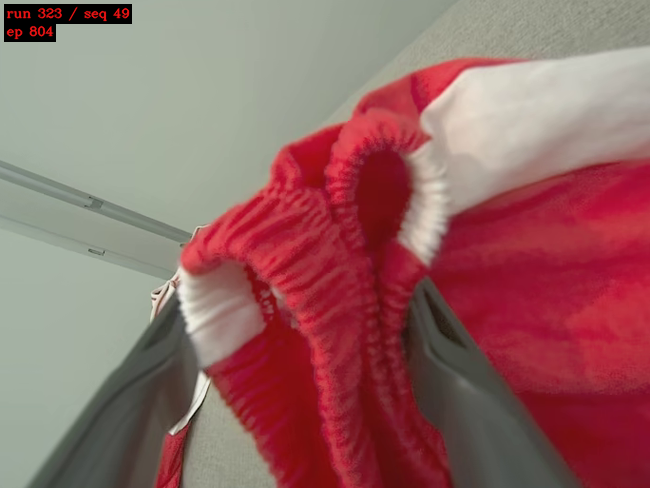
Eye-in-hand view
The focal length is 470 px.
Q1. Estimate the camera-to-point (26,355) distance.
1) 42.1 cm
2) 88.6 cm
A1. 2

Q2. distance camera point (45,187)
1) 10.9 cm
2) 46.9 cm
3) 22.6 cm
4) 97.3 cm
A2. 4

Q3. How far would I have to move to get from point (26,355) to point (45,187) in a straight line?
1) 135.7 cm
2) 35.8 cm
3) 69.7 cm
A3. 2

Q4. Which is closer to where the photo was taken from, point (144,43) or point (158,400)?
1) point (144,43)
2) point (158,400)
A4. 2

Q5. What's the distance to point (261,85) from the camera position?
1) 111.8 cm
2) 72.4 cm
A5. 2

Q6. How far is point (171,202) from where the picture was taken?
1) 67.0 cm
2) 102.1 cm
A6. 2

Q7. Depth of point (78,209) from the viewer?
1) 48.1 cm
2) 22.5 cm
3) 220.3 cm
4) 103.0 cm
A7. 4

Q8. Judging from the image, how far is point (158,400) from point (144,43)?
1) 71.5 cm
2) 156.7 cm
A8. 1

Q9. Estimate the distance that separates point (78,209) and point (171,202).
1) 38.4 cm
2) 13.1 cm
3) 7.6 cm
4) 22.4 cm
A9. 4

